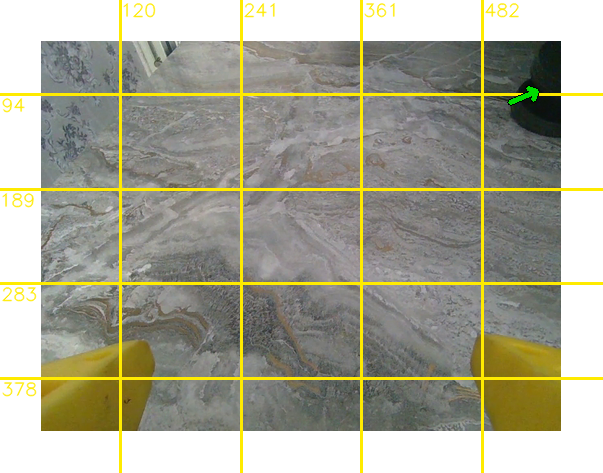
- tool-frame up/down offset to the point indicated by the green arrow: 6.8 centimetres up.
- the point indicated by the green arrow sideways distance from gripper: 15.7 centimetres right.
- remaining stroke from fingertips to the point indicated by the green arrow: 17.4 centimetres.
